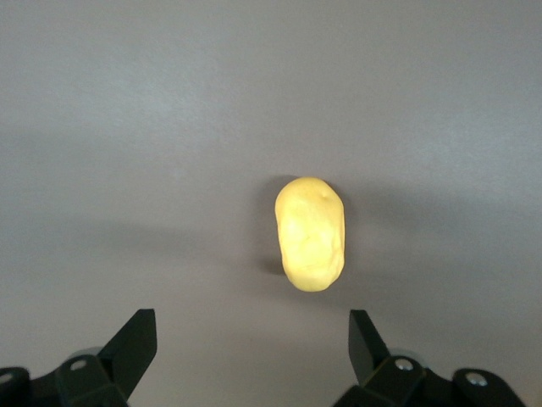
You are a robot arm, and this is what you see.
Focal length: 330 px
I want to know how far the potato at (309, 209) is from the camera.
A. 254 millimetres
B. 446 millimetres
A
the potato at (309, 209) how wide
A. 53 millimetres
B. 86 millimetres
A
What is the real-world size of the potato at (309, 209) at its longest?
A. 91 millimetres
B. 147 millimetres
A
